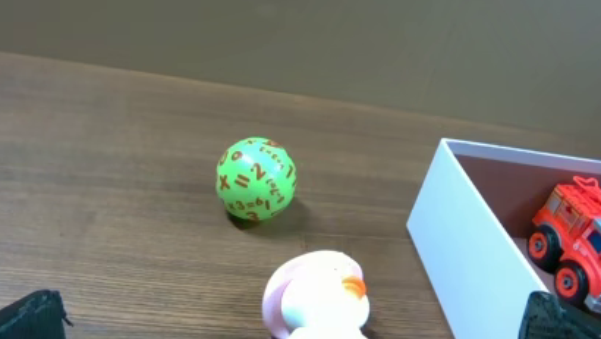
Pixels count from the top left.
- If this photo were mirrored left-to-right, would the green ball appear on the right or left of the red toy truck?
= right
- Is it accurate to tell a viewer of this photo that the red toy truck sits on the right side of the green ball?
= yes
